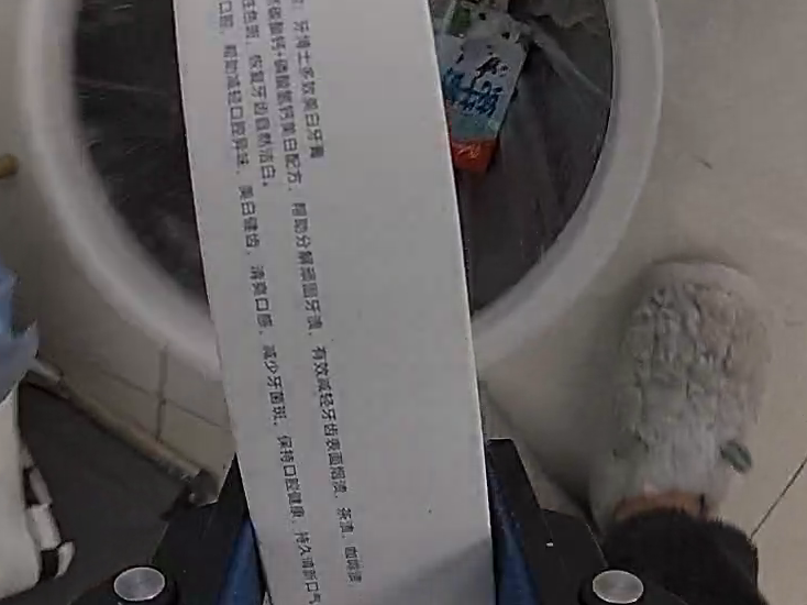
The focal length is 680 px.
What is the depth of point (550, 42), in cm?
29.8
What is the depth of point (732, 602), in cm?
33.6
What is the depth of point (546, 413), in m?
0.54
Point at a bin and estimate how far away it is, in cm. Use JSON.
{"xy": [625, 87], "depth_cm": 19.7}
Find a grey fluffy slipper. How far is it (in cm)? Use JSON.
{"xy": [685, 381], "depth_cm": 42.4}
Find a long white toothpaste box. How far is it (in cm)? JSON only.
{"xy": [323, 152], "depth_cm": 10.5}
